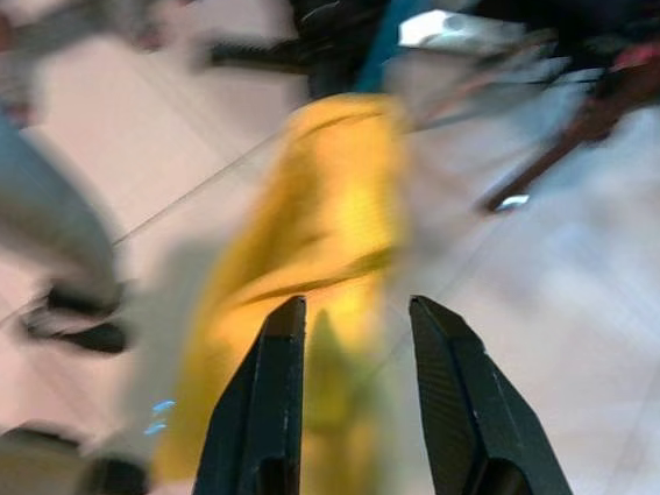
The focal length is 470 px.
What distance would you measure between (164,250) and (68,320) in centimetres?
34.4

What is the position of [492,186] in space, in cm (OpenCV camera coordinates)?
(41.2, -15.3, 119.6)

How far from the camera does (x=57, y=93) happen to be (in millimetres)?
953

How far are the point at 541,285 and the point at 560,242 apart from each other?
148 millimetres

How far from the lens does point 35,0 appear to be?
102.4 centimetres

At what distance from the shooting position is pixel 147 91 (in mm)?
1018

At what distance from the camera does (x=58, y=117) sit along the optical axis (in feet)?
3.069

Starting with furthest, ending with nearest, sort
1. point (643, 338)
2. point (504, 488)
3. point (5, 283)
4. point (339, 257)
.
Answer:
point (643, 338), point (5, 283), point (339, 257), point (504, 488)

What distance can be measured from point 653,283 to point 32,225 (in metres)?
1.369

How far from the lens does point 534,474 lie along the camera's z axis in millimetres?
66

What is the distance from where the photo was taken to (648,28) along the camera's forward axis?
2.605ft

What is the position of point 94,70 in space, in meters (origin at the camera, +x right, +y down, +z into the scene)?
(-0.510, -0.384, 1.000)

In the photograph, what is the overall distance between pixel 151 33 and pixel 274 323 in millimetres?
1132

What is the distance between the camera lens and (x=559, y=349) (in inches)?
41.43

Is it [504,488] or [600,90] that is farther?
[600,90]

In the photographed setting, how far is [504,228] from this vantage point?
1152mm

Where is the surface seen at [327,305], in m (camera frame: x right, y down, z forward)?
(-0.001, 0.017, 0.134)

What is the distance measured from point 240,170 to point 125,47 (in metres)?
0.394

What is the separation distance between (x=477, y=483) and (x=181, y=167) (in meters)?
0.984

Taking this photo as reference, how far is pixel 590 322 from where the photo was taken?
1.109 meters

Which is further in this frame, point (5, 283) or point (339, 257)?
point (5, 283)

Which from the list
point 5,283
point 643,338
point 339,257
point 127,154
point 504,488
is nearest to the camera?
point 504,488

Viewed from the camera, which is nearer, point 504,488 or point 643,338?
point 504,488
